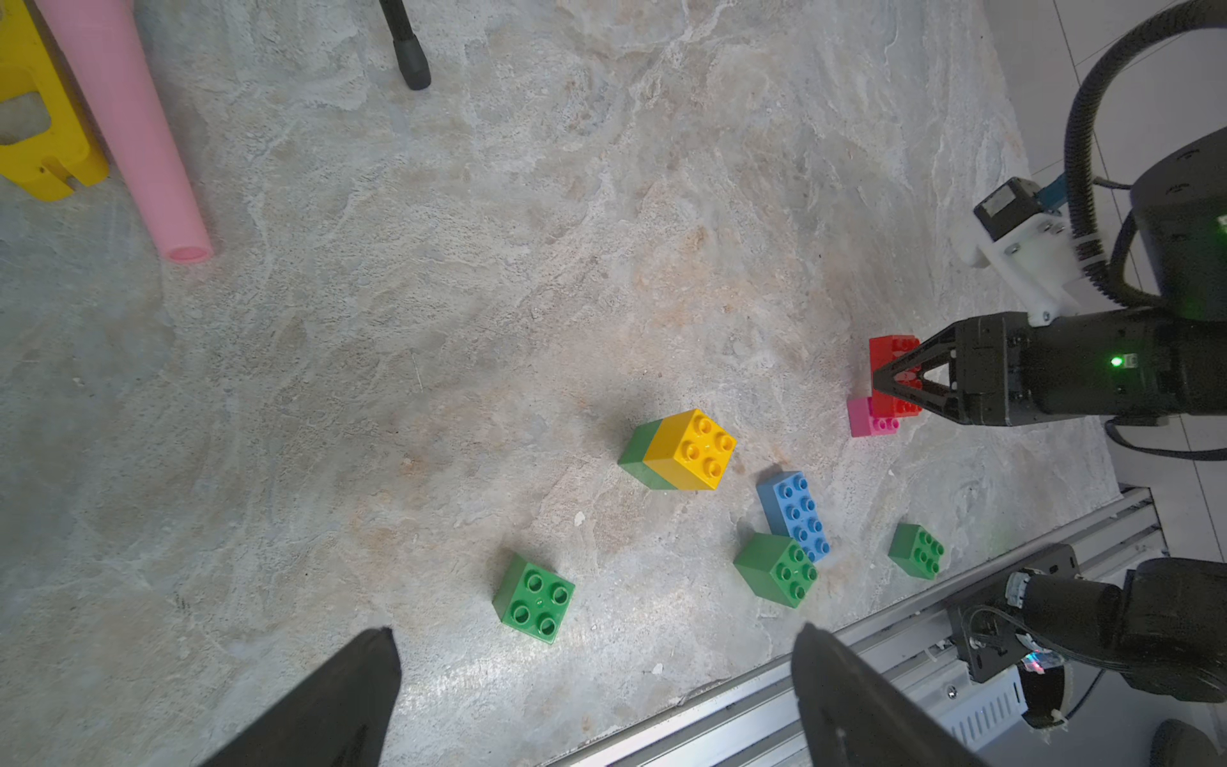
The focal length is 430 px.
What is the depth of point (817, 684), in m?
0.082
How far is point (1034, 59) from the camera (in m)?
0.566
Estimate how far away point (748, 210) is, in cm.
37.3
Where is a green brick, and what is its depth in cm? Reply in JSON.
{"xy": [534, 595], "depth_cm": 22.9}
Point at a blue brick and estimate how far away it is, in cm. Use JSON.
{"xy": [790, 507], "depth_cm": 31.7}
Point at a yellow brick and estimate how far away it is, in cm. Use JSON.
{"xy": [692, 445], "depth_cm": 23.1}
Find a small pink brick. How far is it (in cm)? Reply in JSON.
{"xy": [866, 427], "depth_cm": 36.5}
